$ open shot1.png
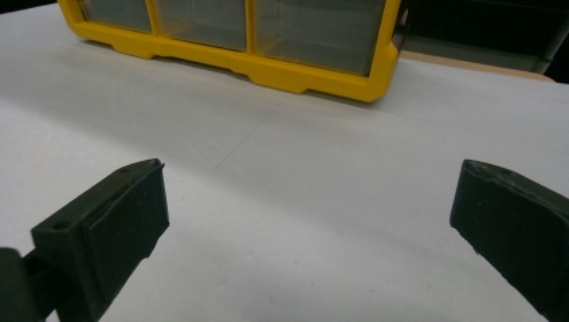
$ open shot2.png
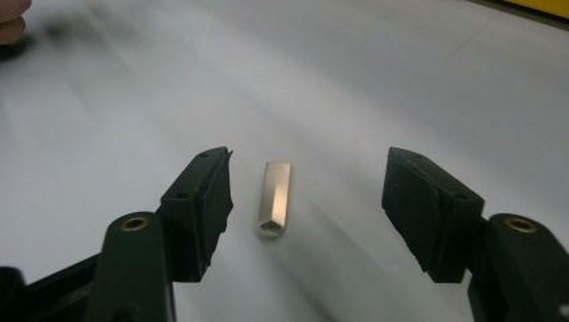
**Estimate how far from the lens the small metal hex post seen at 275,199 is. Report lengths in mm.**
134 mm

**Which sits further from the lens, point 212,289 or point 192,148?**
Point 192,148

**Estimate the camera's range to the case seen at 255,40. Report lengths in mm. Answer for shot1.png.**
277 mm

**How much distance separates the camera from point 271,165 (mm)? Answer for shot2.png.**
147 mm

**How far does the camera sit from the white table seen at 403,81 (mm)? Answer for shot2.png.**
179 mm

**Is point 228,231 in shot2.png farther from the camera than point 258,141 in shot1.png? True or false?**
False

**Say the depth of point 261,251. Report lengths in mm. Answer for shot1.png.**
148 mm

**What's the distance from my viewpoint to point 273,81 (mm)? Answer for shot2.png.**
188 mm

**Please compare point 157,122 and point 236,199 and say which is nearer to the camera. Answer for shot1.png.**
Point 236,199

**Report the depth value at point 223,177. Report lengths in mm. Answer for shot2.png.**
91 mm

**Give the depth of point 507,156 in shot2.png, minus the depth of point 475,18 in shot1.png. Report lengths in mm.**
-1151 mm

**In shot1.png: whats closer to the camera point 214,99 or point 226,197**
Point 226,197

